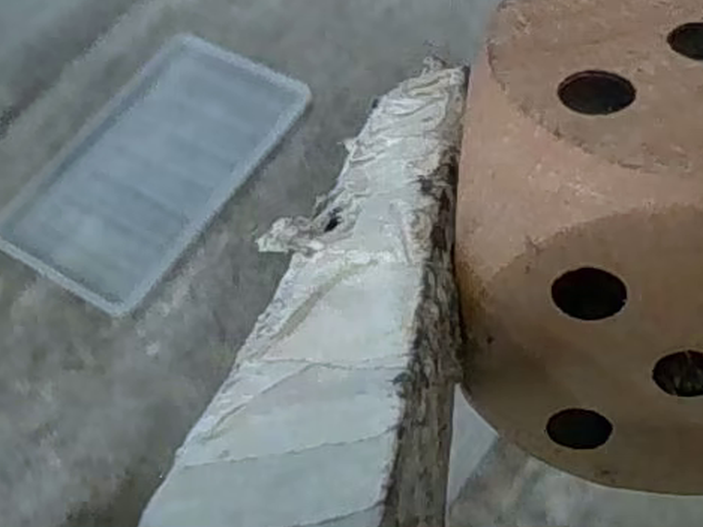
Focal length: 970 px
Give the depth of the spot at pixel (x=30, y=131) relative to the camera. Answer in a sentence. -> Judging by eye, the spot at pixel (x=30, y=131) is 1.057m from the camera.
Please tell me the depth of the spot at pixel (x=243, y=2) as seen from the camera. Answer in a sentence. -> From the viewpoint of this photo, the spot at pixel (x=243, y=2) is 1.072m away.
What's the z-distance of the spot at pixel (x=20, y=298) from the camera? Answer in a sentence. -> In this image, the depth of the spot at pixel (x=20, y=298) is roughly 0.958m.
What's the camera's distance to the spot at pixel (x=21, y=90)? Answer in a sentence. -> Judging by eye, the spot at pixel (x=21, y=90) is 1.092m from the camera.
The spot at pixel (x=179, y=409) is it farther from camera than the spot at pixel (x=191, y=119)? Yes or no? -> no
